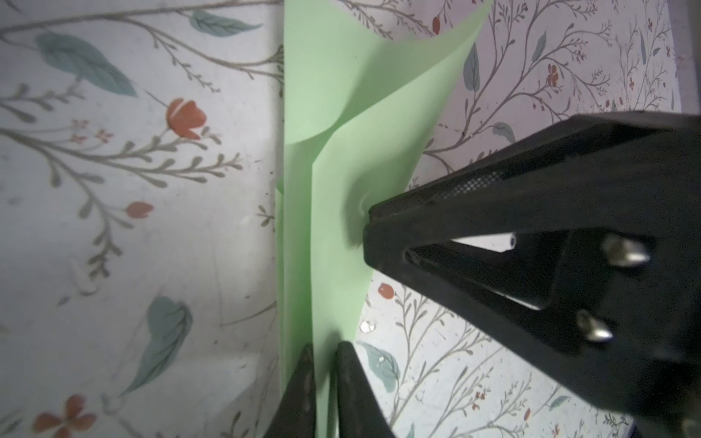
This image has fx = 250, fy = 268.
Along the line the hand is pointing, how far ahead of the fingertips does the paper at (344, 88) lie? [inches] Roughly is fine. 2 in
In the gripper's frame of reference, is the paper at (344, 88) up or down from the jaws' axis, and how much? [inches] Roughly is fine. up 3 in
